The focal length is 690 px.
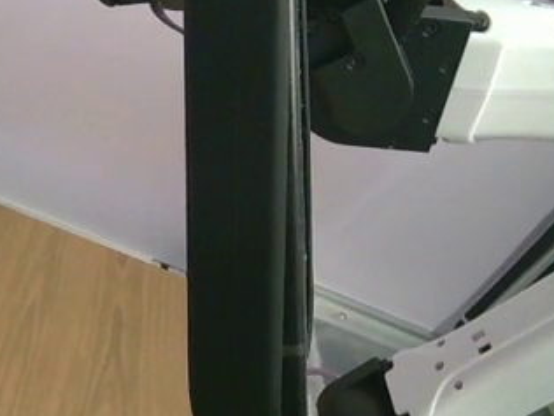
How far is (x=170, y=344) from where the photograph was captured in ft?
1.963

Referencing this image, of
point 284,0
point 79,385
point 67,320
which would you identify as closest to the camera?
point 284,0

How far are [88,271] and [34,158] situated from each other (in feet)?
0.455

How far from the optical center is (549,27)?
0.295 meters

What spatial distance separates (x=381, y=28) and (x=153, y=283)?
45.2 centimetres

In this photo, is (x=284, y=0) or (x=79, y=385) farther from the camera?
(x=79, y=385)

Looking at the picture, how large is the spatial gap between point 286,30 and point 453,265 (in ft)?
2.476

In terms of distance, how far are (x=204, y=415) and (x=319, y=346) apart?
63.9cm

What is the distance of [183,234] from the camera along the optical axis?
0.738m

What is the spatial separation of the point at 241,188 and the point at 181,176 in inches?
24.63

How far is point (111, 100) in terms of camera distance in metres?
0.643

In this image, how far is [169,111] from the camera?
25.82 inches

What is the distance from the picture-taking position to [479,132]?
0.301 m

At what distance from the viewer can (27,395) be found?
474 mm

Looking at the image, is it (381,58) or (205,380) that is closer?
(205,380)

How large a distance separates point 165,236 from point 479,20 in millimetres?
507

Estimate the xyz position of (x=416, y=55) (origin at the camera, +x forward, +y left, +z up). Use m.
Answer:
(0.274, -0.052, 0.058)

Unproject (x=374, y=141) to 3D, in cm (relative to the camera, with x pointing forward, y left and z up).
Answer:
(28.0, -3.7, 2.6)

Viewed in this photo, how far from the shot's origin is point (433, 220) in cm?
76.3

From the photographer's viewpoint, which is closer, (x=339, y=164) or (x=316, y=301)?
(x=339, y=164)

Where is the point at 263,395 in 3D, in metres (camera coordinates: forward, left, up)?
(0.086, 0.002, -0.023)

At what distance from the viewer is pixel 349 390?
1.560 feet

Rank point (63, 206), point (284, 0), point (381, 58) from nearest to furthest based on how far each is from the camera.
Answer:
point (284, 0) < point (381, 58) < point (63, 206)
